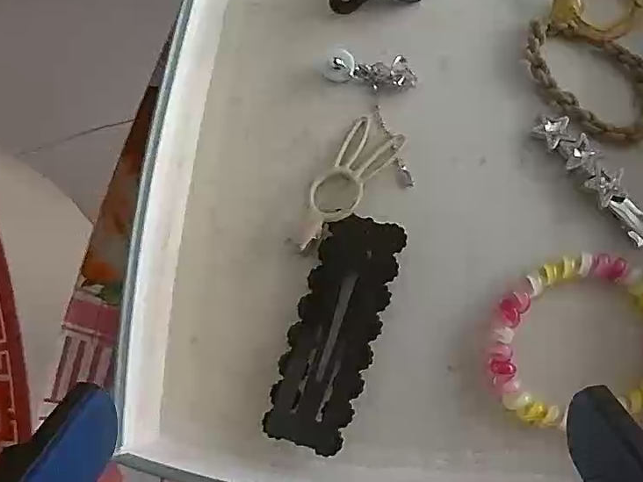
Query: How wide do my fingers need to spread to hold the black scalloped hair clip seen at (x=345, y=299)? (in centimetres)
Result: ~2.6 centimetres
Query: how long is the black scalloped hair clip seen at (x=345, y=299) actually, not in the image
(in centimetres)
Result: ~7.8 centimetres
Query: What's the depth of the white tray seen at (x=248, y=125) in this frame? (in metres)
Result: ~0.200 metres
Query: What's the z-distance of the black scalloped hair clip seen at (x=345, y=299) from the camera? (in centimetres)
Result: ~17.9 centimetres
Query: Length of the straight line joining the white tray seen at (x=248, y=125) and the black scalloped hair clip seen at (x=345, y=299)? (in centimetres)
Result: ~7.6 centimetres
